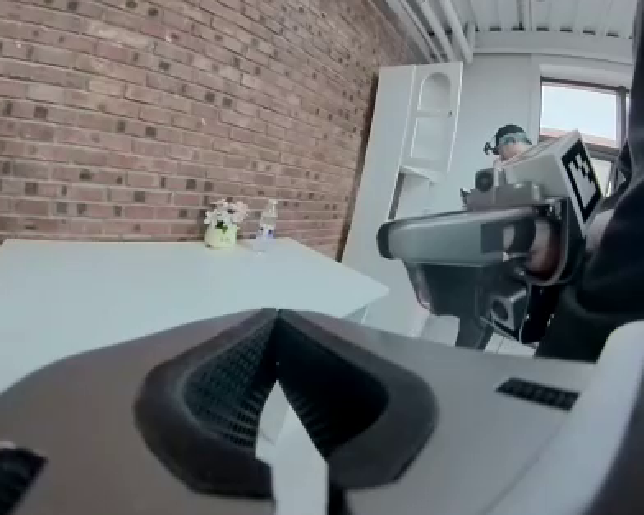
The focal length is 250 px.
dist the spot at pixel (142, 218) to the small flower pot at pixel (225, 224): 31 cm
lens-to-small flower pot at pixel (225, 224) distance: 86 cm
the spot at pixel (252, 129) depth from viewpoint: 91 cm
estimated depth of the spot at pixel (480, 280): 17 cm
the spot at pixel (178, 213) depth value: 82 cm
the spot at pixel (409, 134) distance from viewpoint: 137 cm
